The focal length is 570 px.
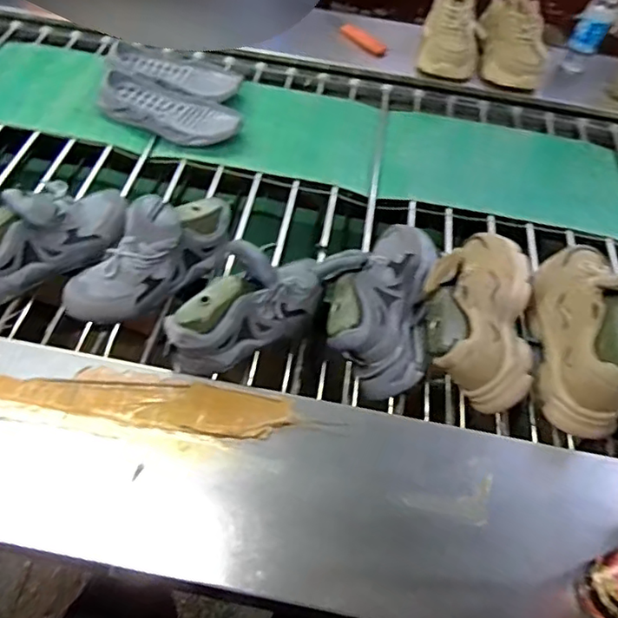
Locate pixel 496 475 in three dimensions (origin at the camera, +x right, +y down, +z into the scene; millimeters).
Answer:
(220, 198, 699)

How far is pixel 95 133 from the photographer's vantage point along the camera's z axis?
3.437ft

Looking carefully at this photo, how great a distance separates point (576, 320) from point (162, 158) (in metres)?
0.722

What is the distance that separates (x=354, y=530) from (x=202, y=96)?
0.839 meters

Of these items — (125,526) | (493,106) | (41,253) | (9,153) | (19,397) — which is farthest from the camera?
(493,106)

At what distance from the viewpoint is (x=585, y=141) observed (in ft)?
4.099

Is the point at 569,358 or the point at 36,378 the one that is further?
the point at 569,358

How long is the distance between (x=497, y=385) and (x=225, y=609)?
0.781 meters

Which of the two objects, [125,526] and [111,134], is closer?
[125,526]

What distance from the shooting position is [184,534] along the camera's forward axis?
0.611 m

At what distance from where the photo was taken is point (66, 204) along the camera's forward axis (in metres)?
0.804

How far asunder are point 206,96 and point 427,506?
0.835 metres

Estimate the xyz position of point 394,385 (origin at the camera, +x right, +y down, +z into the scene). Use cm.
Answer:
(11.0, 10.1, 76.4)

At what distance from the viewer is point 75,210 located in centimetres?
81.2

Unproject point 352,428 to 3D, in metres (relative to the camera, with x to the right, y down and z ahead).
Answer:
(0.051, 0.145, 0.703)

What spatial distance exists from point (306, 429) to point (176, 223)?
0.320m

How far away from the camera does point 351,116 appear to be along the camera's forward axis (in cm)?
116.3

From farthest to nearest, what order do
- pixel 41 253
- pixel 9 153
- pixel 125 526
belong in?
pixel 9 153 → pixel 41 253 → pixel 125 526

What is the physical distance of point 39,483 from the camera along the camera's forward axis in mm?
612

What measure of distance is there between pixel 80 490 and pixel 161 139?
2.167ft

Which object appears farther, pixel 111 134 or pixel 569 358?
pixel 111 134

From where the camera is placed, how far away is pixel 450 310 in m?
0.779

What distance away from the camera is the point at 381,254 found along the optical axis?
32.54 inches
